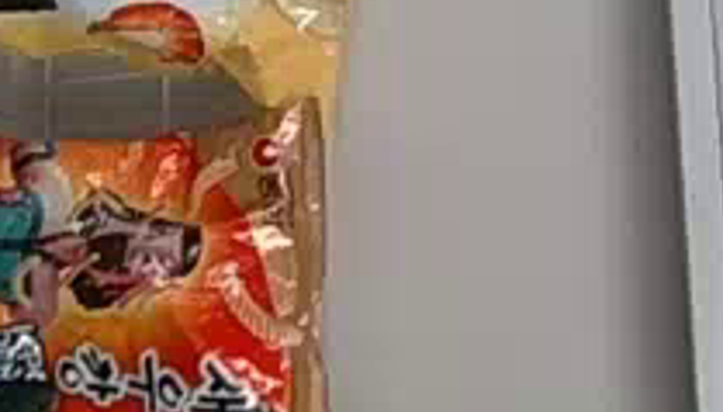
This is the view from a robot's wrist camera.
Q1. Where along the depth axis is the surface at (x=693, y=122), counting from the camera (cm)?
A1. The surface at (x=693, y=122) sits about 31.3 centimetres away.

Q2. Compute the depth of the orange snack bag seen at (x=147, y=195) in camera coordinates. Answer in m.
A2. Estimated at 0.331 metres.

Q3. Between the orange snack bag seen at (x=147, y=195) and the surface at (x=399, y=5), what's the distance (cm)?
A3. My estimate is 15.3 centimetres.

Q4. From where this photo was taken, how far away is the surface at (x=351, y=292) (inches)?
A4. The depth is 14.6 inches.

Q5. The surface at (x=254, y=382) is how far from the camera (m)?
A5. Maybe 0.315 metres.

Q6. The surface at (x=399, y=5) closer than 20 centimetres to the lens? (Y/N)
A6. N

